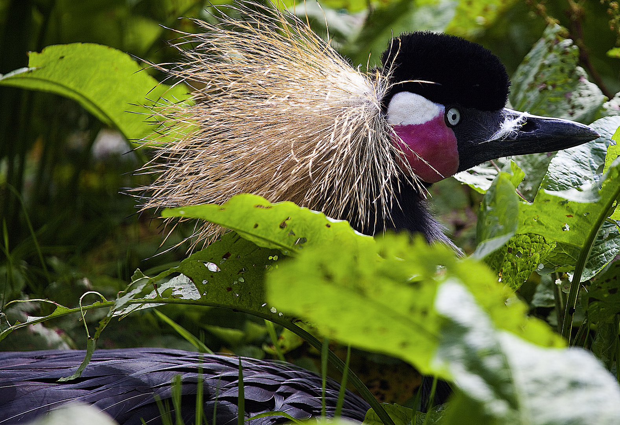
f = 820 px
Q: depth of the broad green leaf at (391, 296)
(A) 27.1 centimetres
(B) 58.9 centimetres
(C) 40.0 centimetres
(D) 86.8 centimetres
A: (A) 27.1 centimetres
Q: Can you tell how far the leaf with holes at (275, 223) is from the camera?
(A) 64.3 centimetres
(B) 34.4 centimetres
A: (B) 34.4 centimetres
